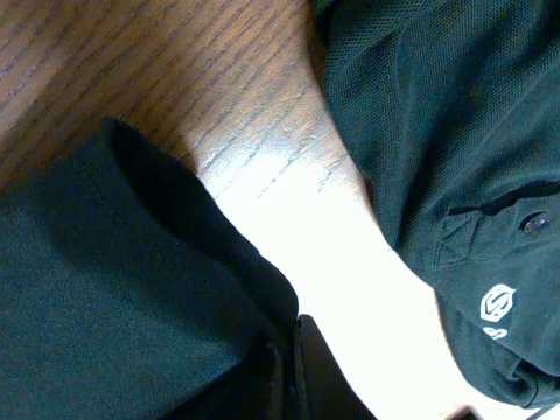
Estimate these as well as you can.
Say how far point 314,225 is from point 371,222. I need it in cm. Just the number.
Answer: 2.7
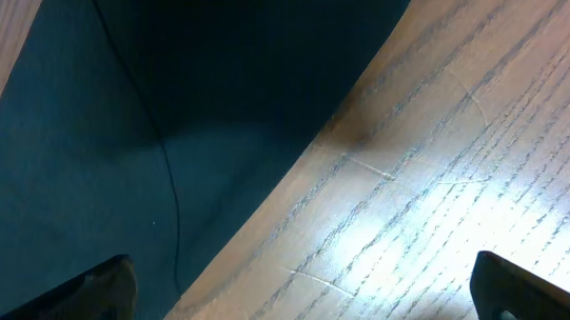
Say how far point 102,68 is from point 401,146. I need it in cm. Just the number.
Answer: 14.0
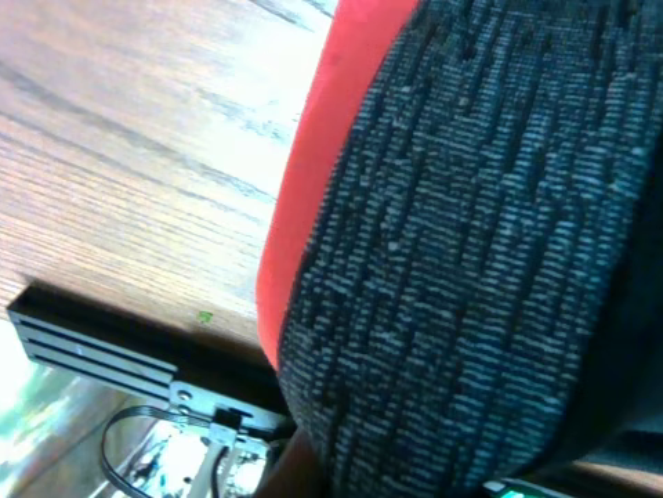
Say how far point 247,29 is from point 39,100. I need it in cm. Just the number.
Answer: 10.1
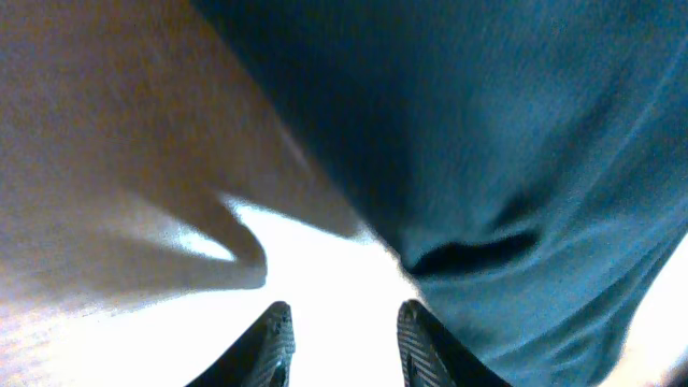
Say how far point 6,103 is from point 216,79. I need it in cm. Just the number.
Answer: 3.8
